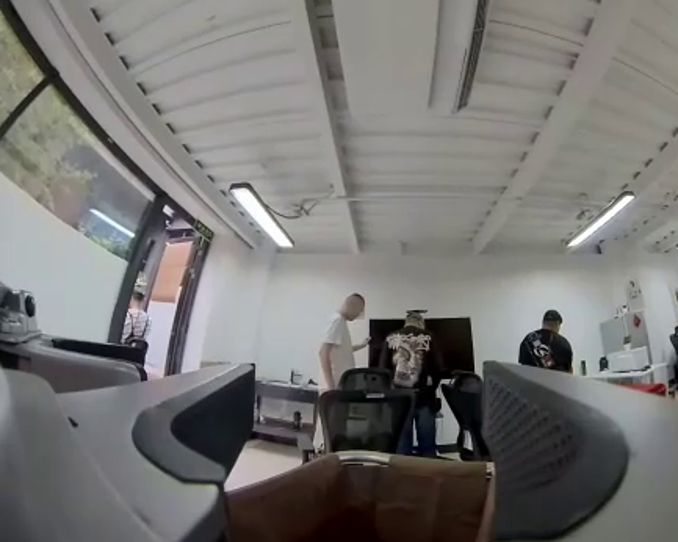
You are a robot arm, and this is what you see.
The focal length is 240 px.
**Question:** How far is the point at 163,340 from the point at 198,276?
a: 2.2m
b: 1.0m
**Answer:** b: 1.0m

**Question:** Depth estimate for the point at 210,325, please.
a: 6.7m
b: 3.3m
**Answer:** b: 3.3m

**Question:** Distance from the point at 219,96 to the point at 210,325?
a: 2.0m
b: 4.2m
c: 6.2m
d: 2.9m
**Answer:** d: 2.9m

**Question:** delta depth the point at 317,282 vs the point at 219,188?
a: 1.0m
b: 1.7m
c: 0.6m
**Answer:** a: 1.0m

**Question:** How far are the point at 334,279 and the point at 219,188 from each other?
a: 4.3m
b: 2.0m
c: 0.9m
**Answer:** b: 2.0m

